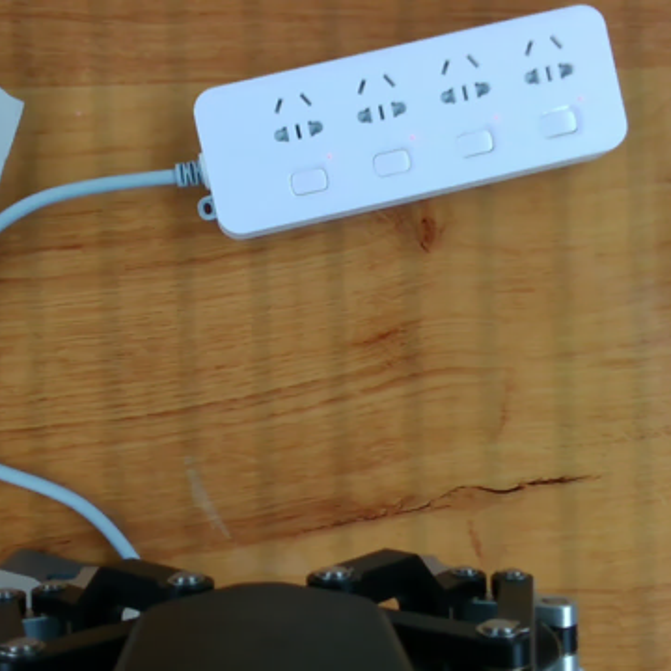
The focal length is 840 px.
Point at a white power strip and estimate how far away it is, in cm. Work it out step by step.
Location: (479, 105)
Edge pixels: (204, 169), (616, 75)
Size in pixels = √((616 - 204)² + (169 - 75)²) = 423 px
Physical size ≈ 21.1 cm
Depth = focal length × physical size / size in pixels = 840 × 21.1 / 423 = 41.9 cm
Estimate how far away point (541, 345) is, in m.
0.454
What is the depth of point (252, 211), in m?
0.422
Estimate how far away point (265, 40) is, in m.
0.449
